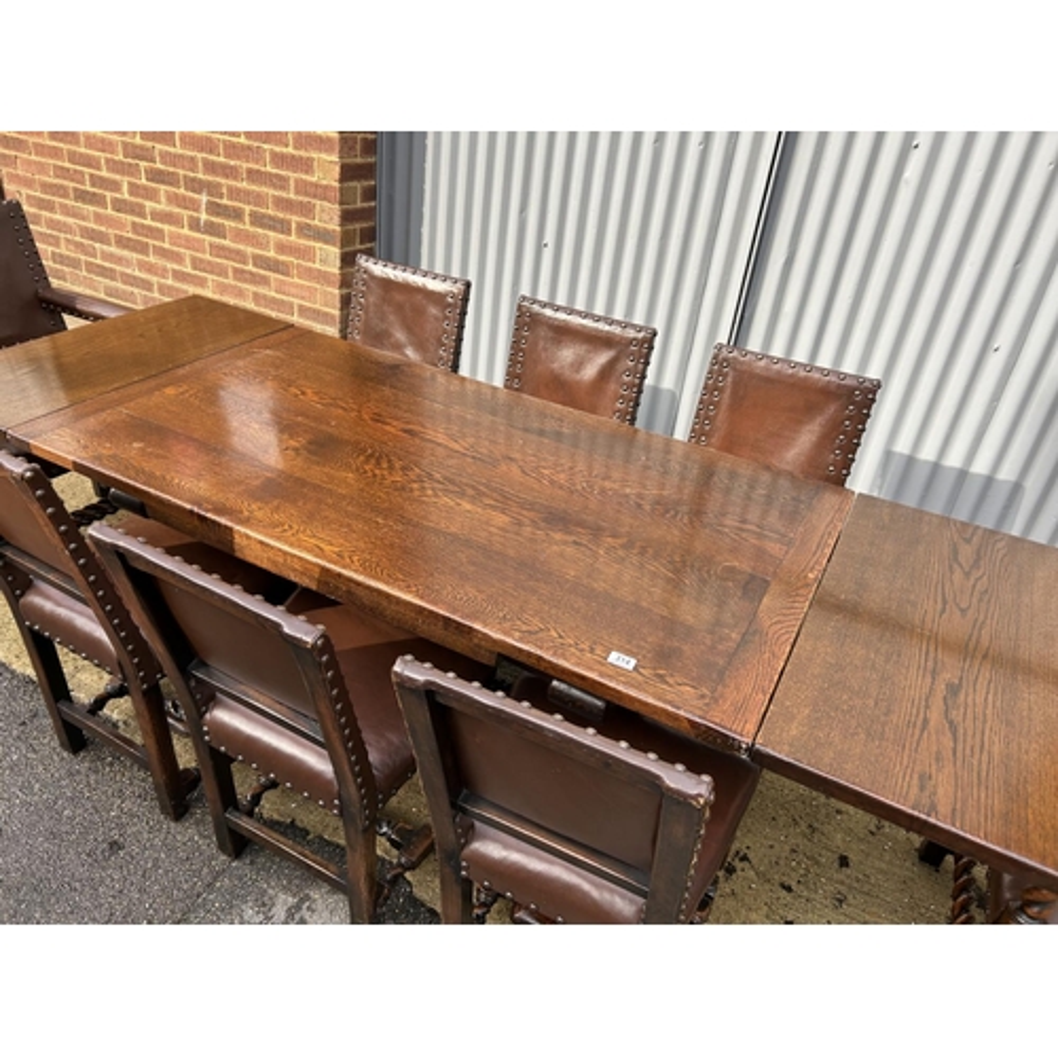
- Need depth of the chair leg at pixel (161, 752) from the camera. Answer in meters. Answer in JSON.
- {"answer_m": 2.22}
- Find the depth of the dining chair at pixel (284, 709). Answer in meters. Answer in JSON.
- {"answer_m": 1.87}
- need distance the dining chair at pixel (284, 709) to the surface at (113, 443)
Answer in meters. Answer in JSON.
- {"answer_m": 0.73}
- please estimate depth for the wooden table top at pixel (477, 515)
Answer in meters. Answer in JSON.
- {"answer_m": 2.11}
- Estimate the distance from the camera to the leather seat cushion at pixel (365, 695). Answer in meters. Answer in JSON.
- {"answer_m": 2.04}
- How much distance separates the camera from the surface at (1016, 585)? Answer in meters. Answer in JSON.
- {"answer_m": 2.07}
